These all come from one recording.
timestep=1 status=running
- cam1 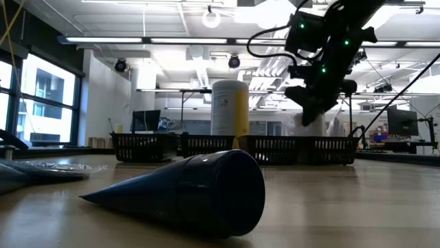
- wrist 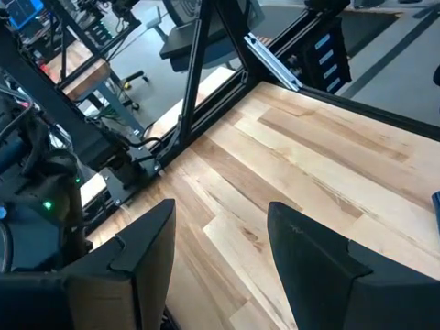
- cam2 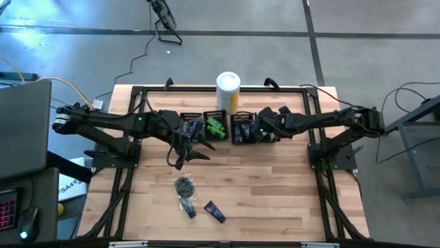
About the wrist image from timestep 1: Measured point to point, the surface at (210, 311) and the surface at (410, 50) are 1959 millimeters apart.
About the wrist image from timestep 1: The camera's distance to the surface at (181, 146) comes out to 650 millimeters.
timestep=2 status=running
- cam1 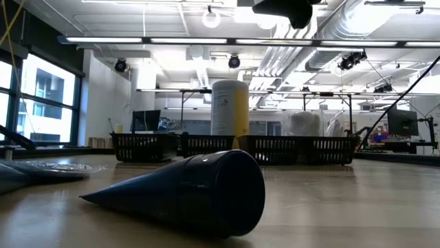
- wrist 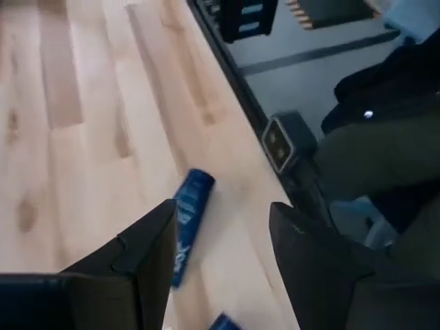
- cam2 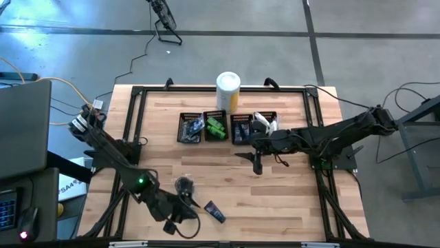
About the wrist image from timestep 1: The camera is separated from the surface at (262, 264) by 409 millimeters.
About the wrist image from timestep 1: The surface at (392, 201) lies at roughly 388 millimeters from the camera.
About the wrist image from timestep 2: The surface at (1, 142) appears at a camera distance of 316 millimeters.
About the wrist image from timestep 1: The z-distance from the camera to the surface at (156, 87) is 3048 millimeters.
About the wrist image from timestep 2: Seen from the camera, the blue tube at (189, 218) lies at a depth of 262 millimeters.
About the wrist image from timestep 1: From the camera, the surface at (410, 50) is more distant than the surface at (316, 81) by 1020 millimeters.
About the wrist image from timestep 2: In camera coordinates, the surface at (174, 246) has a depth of 99 millimeters.
